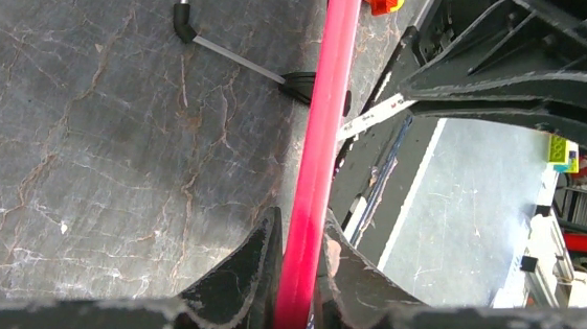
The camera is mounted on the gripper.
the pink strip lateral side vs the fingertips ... Right.
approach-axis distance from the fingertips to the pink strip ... 2.3 cm.
